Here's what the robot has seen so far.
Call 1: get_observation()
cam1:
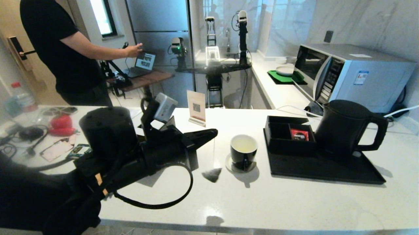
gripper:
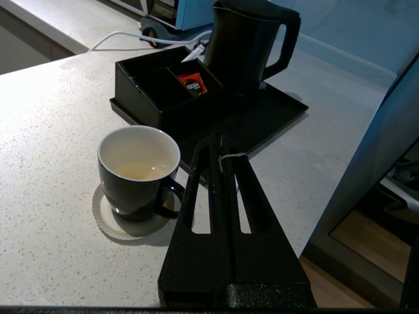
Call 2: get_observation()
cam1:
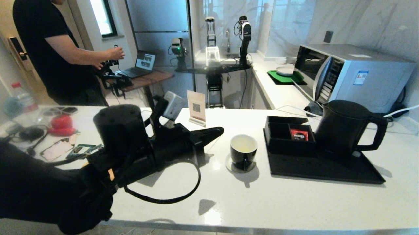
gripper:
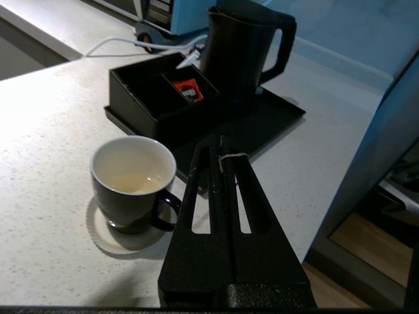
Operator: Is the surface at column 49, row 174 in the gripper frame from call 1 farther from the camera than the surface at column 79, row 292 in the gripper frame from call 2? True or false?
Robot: True
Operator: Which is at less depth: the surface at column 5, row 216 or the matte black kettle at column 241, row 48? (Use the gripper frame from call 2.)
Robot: The surface at column 5, row 216
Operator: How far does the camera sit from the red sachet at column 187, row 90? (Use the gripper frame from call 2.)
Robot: 0.519 m
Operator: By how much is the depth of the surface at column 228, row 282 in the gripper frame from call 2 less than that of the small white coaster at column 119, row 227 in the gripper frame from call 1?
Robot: 0.279 m
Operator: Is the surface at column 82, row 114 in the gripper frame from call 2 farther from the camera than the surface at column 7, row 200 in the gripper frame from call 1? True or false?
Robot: True
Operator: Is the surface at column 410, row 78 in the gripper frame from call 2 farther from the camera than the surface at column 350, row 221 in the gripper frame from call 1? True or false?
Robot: False
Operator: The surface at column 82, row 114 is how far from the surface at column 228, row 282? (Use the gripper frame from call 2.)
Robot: 0.487 m
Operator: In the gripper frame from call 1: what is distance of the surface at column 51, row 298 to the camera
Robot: 0.273 m
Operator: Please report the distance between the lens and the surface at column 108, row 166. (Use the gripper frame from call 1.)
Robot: 0.309 m
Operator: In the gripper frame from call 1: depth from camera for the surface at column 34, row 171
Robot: 0.374 m
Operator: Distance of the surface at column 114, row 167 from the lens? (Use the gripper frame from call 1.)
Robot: 0.318 m
